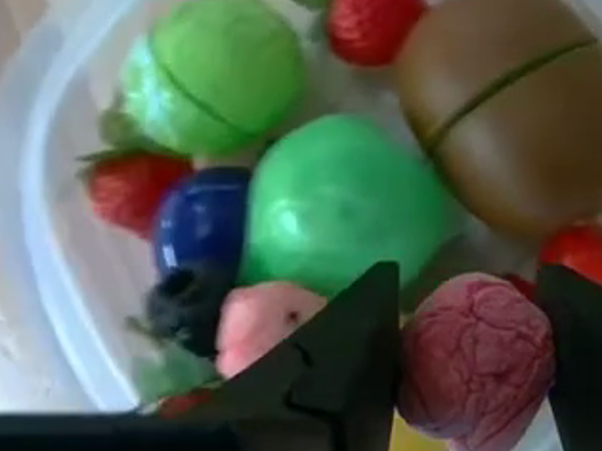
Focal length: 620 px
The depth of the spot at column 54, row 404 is 0.243 meters.
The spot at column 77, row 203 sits 0.242 meters from the camera.
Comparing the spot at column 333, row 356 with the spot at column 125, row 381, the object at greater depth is the spot at column 125, row 381.
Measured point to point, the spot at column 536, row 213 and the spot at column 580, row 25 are 0.045 meters apart.
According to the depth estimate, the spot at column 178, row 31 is 0.163 meters from the camera.
